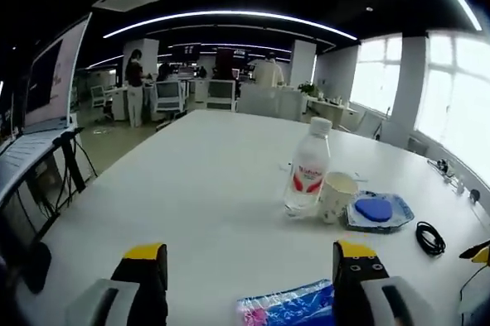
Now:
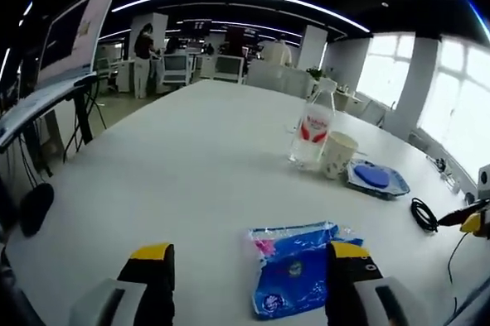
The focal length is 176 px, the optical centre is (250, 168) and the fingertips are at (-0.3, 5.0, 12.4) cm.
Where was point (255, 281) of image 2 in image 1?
out of view
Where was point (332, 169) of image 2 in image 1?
[330, 215]
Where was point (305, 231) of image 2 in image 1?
[299, 294]
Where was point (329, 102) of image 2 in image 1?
[323, 145]
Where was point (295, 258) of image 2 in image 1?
out of view
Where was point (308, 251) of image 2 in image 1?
[300, 322]
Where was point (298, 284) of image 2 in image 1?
out of view
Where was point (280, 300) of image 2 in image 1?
out of view
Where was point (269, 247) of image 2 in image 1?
[260, 317]
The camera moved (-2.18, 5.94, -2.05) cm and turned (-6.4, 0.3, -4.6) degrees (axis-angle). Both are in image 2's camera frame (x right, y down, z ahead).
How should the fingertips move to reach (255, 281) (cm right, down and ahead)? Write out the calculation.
Same point in image 1: out of view, so can't triangulate
Depth by eye ≈ 13.8 cm
Right of the camera ≈ 0.5 cm
Down from the camera ≈ 10.6 cm
Offset = (right, down, depth) - fingertips = (0.5, 10.6, 13.8) - (-0.3, 5.0, 12.4) = (0.8, 5.6, 1.4) cm
Between the fingers? no
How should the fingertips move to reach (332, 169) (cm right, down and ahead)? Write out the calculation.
Same point in image 1: (330, 215)
Lens distortion: too large to triangulate
Depth by eye ≈ 30.9 cm
Right of the camera ≈ 15.5 cm
Down from the camera ≈ 0.1 cm
Offset = (right, down, depth) - fingertips = (15.5, 0.1, 30.9) - (-0.3, 5.0, 12.4) = (15.8, -4.9, 18.5) cm
Between the fingers? no
